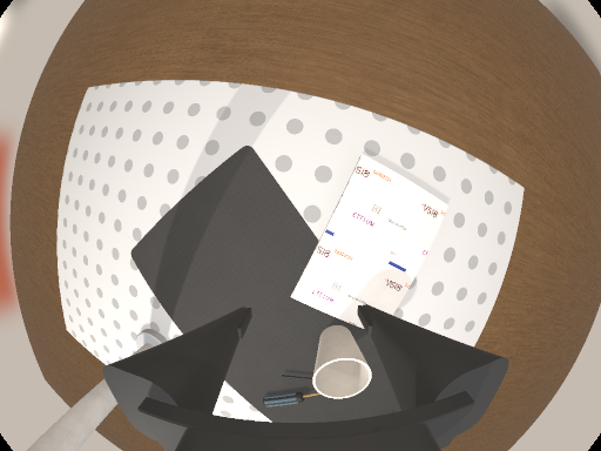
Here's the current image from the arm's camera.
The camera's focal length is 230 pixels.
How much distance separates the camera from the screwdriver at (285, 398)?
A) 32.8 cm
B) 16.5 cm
A) 32.8 cm
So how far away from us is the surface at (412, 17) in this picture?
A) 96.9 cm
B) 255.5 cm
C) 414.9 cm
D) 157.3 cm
A) 96.9 cm
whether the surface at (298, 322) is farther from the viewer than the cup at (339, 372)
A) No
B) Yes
B) Yes
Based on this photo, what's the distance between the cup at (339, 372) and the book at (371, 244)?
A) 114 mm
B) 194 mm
B) 194 mm
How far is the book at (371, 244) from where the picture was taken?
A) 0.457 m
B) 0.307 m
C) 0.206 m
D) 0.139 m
B) 0.307 m
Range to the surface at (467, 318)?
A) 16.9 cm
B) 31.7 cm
B) 31.7 cm
